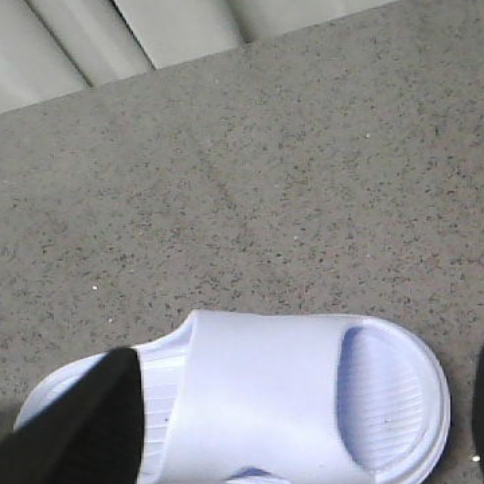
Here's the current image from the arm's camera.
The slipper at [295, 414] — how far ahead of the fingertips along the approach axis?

148 mm.

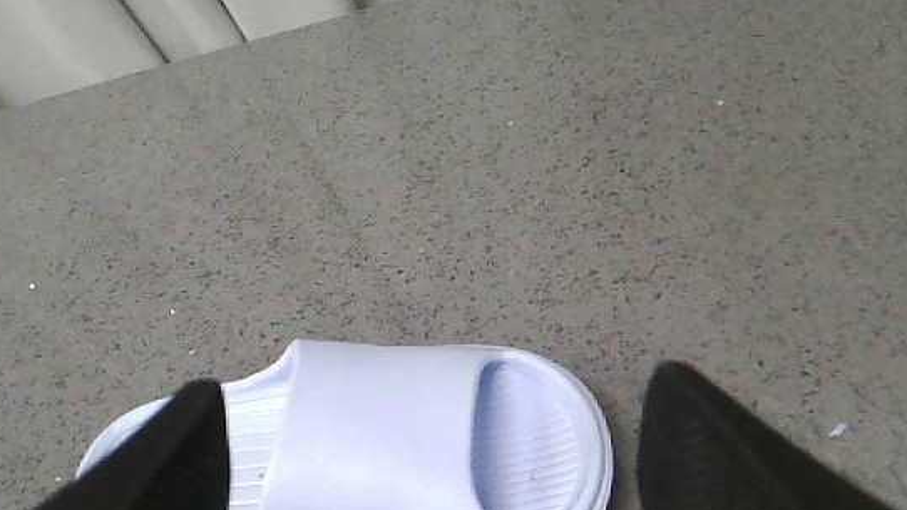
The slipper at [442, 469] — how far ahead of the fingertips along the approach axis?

149 mm.

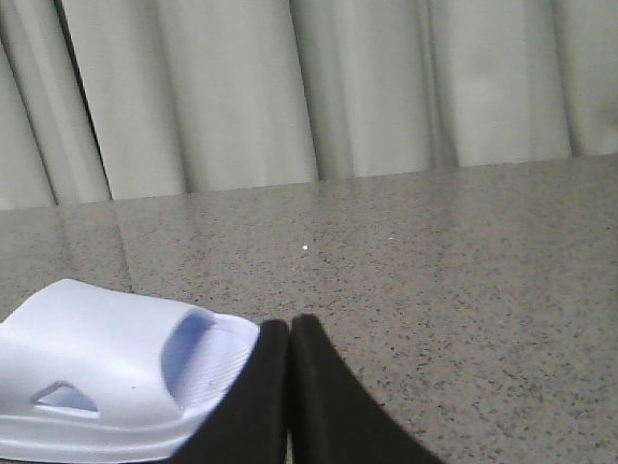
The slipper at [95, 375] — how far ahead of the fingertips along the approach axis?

98 mm.

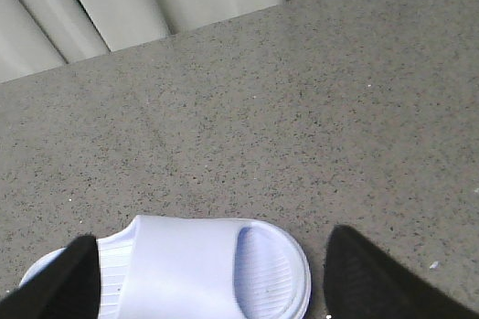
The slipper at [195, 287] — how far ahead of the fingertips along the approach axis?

149 mm.

